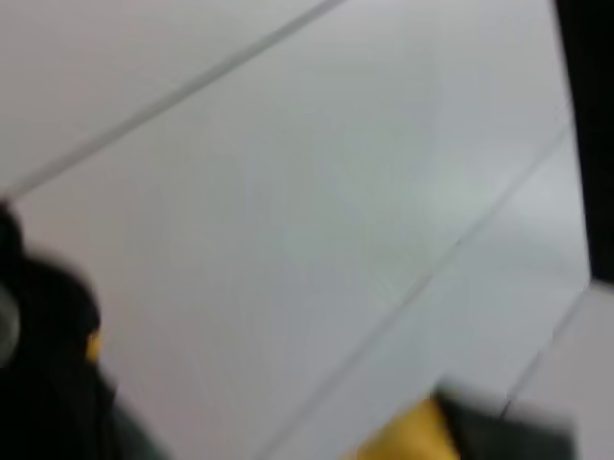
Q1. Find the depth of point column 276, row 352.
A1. Approximately 60.3 centimeters.

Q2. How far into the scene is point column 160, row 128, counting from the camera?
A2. I'd say 48.3 centimeters.

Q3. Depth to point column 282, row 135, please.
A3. Depth: 56.4 centimeters.

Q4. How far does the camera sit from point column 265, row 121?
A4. 55.0 centimeters or so.

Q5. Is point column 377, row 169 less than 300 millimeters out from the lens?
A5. No.

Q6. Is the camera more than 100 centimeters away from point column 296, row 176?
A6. No.

